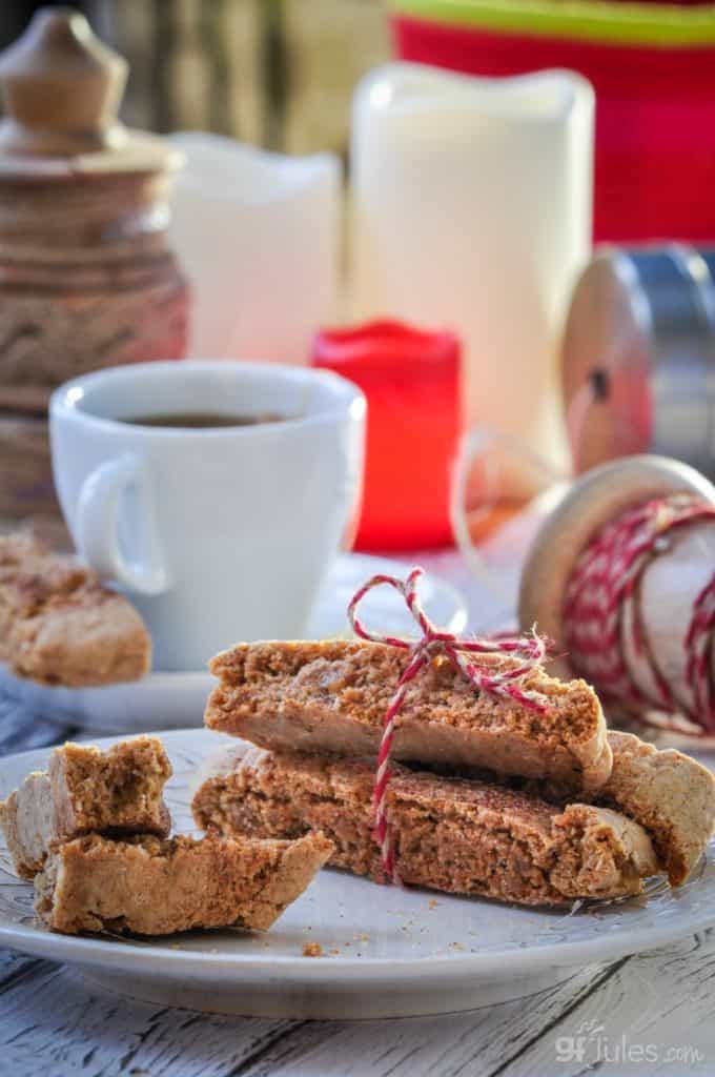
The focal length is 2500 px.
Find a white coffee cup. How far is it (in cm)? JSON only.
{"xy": [211, 493], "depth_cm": 63.6}
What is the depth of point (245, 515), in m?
0.642
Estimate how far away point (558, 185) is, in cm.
84.4
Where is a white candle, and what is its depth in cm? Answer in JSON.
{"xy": [478, 225], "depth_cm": 83.9}
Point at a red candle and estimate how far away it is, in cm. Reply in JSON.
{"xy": [403, 427], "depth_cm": 78.0}
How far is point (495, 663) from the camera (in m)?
0.519
